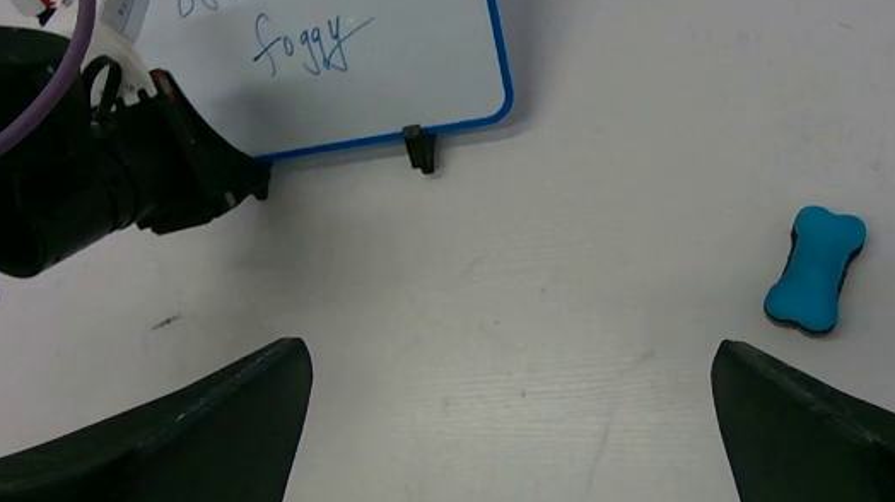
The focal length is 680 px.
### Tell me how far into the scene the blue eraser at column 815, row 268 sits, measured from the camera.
Approximately 37.3 centimeters

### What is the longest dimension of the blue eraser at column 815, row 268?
Approximately 7.0 centimeters

